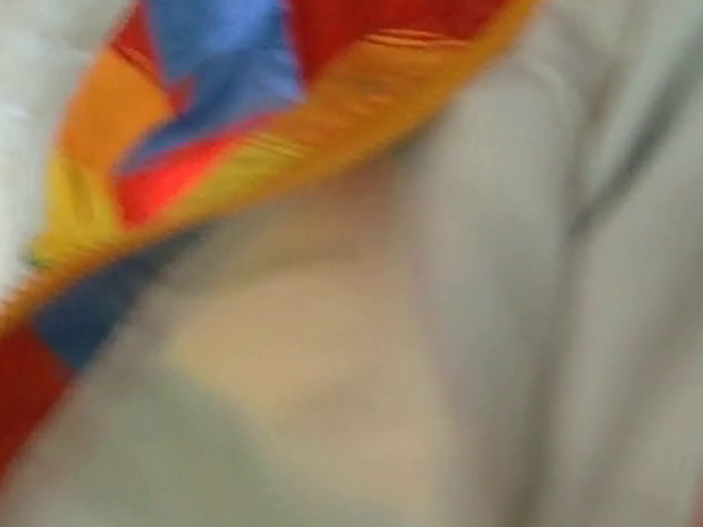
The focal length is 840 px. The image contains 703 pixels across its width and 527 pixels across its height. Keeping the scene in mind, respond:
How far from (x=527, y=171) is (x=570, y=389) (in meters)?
0.057

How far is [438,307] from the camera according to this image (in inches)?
8.55

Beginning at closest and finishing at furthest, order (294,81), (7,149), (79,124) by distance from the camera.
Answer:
(294,81)
(79,124)
(7,149)

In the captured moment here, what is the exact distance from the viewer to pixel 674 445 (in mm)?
212

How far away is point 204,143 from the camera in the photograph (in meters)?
0.287

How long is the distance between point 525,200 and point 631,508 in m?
0.082

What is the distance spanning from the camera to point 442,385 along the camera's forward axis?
0.701ft

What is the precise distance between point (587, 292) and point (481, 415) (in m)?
0.040

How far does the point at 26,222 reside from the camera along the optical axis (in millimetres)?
438

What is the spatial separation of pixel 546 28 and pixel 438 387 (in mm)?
92

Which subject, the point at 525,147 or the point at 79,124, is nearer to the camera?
the point at 525,147

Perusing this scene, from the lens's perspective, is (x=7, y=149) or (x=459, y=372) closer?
(x=459, y=372)

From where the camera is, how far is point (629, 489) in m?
0.217

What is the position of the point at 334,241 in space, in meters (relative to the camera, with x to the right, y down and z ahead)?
(-0.005, -0.006, 0.226)

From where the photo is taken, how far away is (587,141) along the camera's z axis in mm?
215

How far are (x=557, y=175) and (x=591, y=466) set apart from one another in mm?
76

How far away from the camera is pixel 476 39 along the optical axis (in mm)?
232

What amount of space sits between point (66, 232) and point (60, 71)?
93mm

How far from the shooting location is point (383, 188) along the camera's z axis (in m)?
0.229

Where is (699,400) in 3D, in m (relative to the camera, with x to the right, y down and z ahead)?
(0.082, 0.033, 0.210)

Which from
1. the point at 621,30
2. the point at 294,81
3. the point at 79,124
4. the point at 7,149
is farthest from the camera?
the point at 7,149

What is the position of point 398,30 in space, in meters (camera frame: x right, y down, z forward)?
(0.012, -0.065, 0.250)
